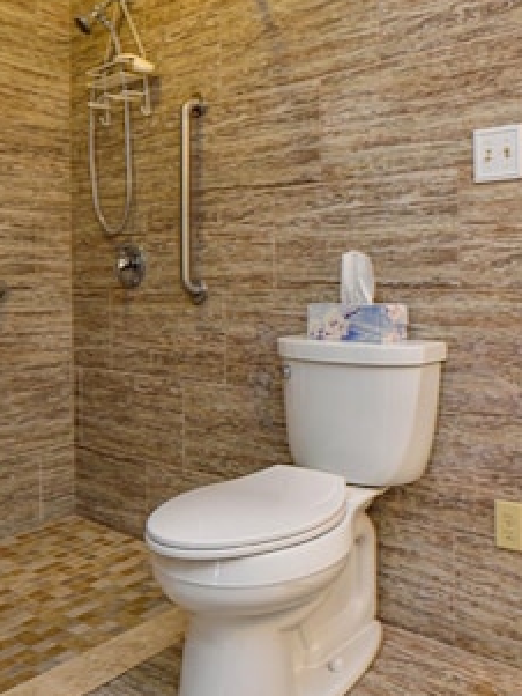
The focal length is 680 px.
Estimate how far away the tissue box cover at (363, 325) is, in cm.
162.4
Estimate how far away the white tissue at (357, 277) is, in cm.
169.1
